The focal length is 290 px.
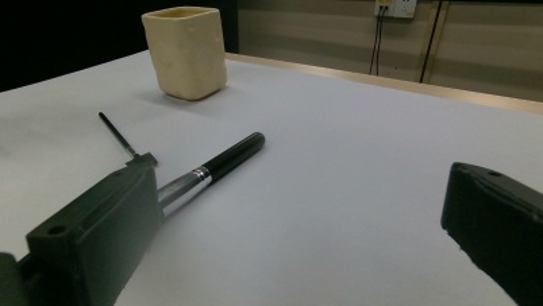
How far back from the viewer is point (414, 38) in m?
1.313

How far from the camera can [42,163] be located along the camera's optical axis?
0.294 metres

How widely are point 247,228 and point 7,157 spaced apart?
27.9 centimetres

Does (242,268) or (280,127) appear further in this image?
(280,127)

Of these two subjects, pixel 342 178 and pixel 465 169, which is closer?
pixel 465 169

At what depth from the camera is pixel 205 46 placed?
38.1 cm

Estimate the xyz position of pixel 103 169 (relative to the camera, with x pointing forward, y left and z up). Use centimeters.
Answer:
(28.3, 16.2, -1.6)

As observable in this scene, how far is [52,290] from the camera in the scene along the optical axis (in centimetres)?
5.6

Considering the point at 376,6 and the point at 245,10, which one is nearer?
the point at 376,6

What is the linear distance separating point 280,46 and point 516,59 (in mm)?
1085

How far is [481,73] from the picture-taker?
1.259 metres

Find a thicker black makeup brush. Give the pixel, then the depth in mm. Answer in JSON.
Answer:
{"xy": [218, 163], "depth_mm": 259}

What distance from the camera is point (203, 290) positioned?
0.176 metres

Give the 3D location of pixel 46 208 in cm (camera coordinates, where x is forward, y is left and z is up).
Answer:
(24.0, 18.4, -4.5)

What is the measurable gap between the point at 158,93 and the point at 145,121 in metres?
0.089

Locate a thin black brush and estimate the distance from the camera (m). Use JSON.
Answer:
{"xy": [122, 139], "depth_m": 0.320}

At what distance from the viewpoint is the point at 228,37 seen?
4.540 feet

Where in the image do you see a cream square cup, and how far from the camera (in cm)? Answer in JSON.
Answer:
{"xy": [187, 50], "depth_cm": 36.3}

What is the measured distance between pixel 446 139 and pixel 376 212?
143mm

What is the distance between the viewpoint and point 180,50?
0.361 metres
